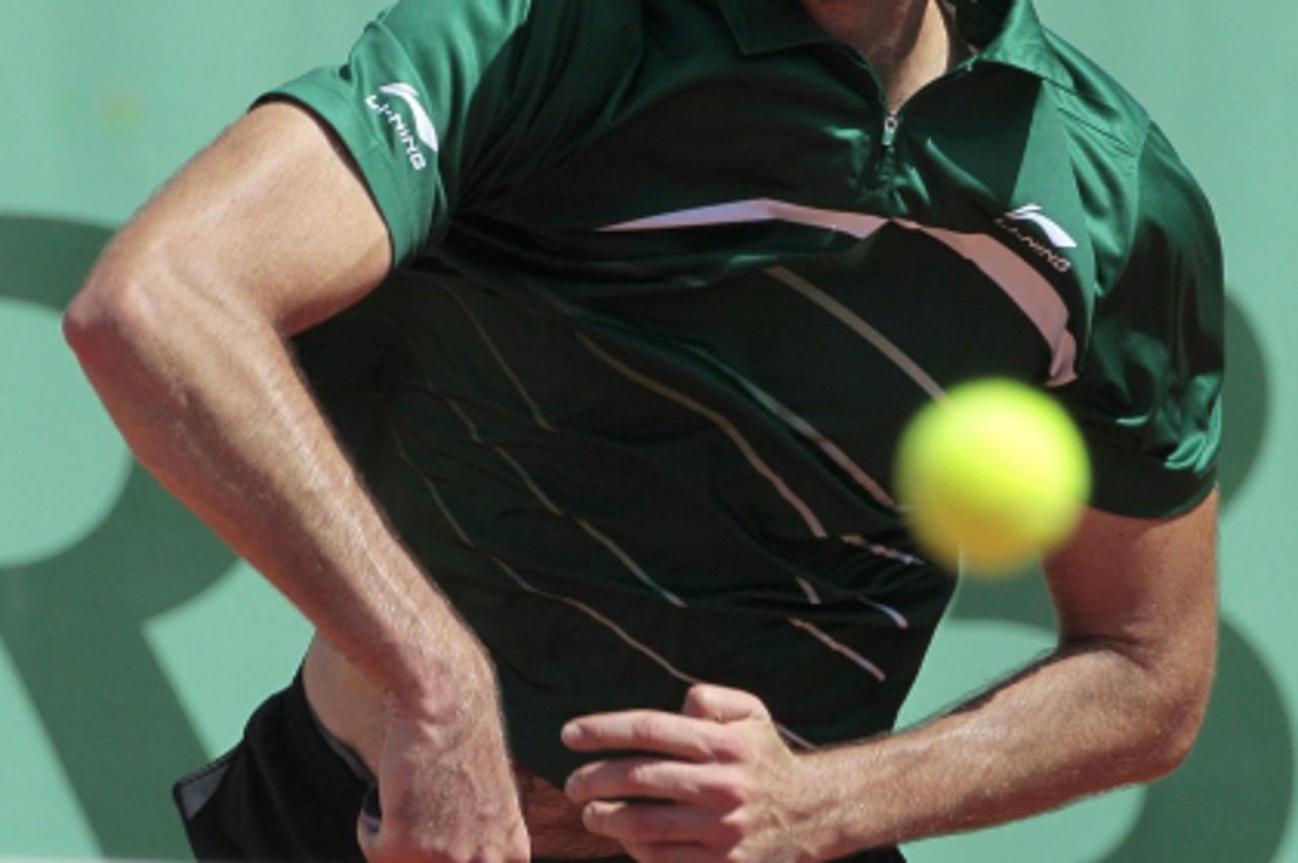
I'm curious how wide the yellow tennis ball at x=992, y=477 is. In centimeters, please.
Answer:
About 6.7 cm.
